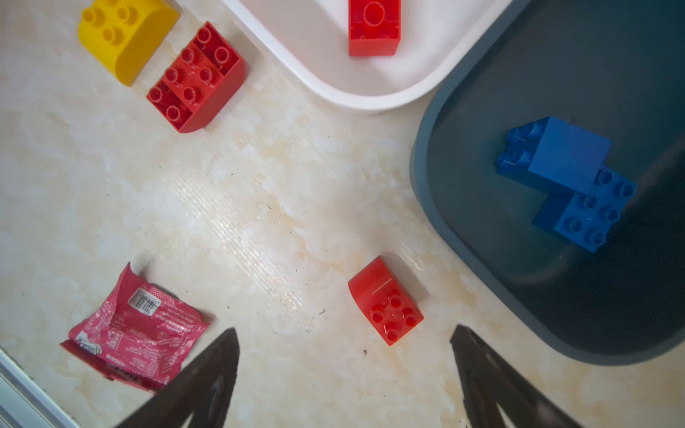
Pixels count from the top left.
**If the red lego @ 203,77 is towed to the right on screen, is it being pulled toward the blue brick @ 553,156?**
yes

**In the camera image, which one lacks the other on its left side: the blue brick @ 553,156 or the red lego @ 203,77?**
the red lego

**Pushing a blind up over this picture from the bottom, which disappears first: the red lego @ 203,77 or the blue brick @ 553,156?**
the blue brick

